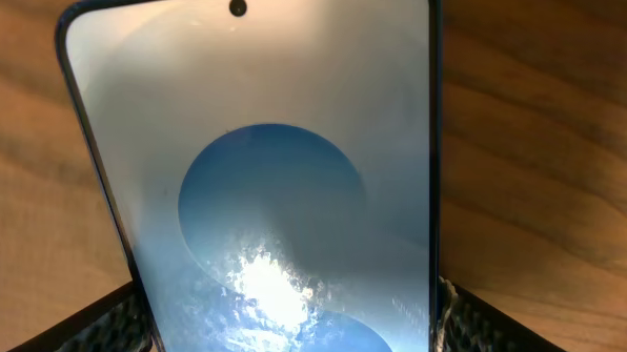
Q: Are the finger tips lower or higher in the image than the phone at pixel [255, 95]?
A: Lower.
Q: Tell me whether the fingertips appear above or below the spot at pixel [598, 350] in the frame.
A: Above.
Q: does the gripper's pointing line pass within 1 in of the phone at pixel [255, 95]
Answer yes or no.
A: No.
